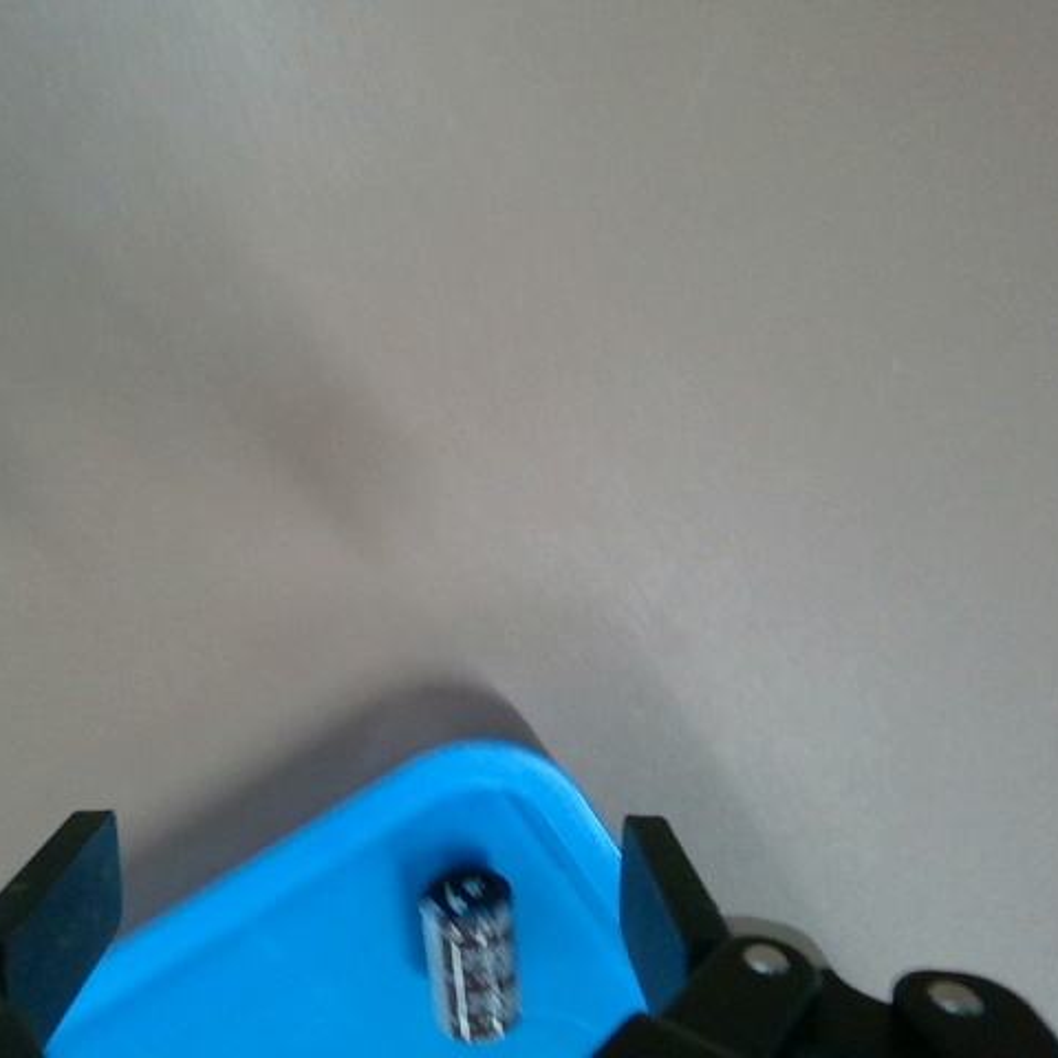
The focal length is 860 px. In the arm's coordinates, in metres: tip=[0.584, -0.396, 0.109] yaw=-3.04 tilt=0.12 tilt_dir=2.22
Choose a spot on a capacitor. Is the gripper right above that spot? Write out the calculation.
Capacitor: pixel (472, 955)
Where the gripper would land: (368, 665)
Offset right in the image ≈ 0.029 m
Offset up in the image ≈ -0.085 m
Image right, in the arm's axes = (cos(yaw), sin(yaw)) = (cos(-3.04), sin(-3.04)) = (-0.995, -0.101)
Image up, in the arm's axes = (-sin(yaw), cos(yaw)) = (0.101, -0.995)
Move = offset right × image right + offset up × image up = 0.029 × (-0.995, -0.101) + (-0.085) × (0.101, -0.995) = (-0.037, 0.082) m
Goal = tip + move = (0.584, -0.396) + (-0.037, 0.082) = (0.547, -0.314) m
Distance to move = √((-0.037)² + 0.082²) = 0.090 m
Lined up (within 0.02 m)? 0.090 ≥ 0.02, so no
